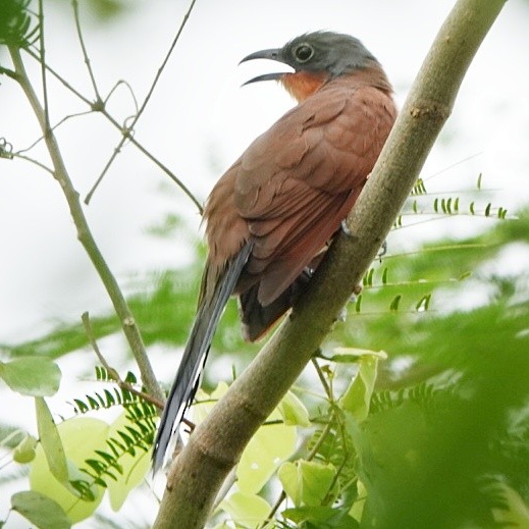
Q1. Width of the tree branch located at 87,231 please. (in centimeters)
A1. 0.6 centimeters.

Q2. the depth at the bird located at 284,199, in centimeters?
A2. 80.0 centimeters.

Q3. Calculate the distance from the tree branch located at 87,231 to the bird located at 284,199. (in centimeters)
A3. 10.5 centimeters.

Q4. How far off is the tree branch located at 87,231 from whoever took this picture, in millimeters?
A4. 749 millimeters.

